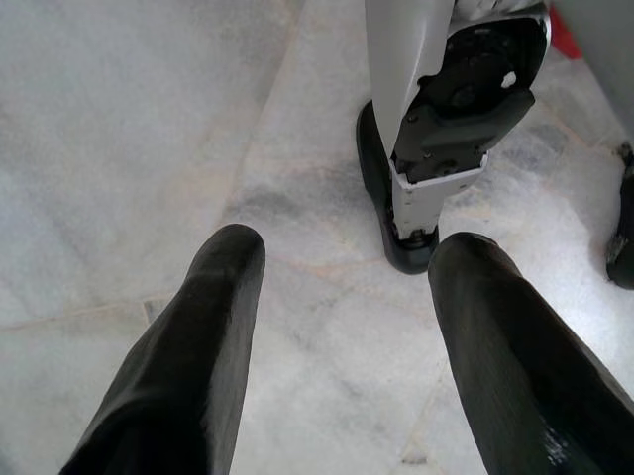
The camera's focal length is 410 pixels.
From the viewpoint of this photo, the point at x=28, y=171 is 18.8 in away.
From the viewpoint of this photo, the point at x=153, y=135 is 18.3 in away.
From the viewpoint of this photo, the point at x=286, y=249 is 19.2 in away.
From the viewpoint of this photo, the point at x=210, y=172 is 18.6 in away.
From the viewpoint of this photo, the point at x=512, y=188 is 18.6 in away.
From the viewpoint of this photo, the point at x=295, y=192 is 18.8 in away.
